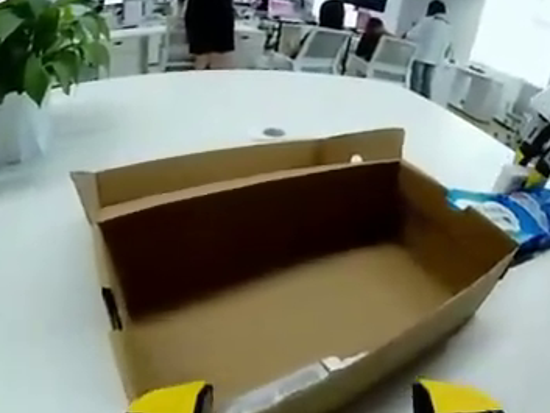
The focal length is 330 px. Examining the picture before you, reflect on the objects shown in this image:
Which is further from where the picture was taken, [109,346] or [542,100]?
[542,100]

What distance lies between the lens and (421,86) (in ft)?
10.76

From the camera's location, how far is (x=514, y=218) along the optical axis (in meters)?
0.37

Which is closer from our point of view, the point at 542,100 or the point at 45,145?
the point at 542,100

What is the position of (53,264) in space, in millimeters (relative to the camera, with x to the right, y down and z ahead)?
(-229, 51, 278)

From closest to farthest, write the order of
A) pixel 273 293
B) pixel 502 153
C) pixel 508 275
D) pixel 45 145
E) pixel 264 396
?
pixel 264 396 < pixel 273 293 < pixel 508 275 < pixel 45 145 < pixel 502 153

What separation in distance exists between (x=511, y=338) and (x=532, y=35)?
5490 mm

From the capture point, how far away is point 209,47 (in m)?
2.62

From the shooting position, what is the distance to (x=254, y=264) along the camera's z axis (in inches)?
11.37

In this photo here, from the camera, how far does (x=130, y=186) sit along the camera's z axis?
0.34 m

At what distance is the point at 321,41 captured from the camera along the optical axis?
7.843 ft

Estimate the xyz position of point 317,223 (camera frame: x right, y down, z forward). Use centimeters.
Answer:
(3.9, 1.6, 30.3)

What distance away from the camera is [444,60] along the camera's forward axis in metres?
3.15

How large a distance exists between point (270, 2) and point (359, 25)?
116.3 cm

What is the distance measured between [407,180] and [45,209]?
1.412 ft

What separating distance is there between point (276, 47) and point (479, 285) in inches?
143.27

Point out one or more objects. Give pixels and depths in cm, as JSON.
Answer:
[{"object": "blue pack", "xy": [519, 217], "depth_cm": 37.4}, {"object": "open box", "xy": [289, 284], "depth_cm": 28.3}]

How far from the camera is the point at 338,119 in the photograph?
2.255ft
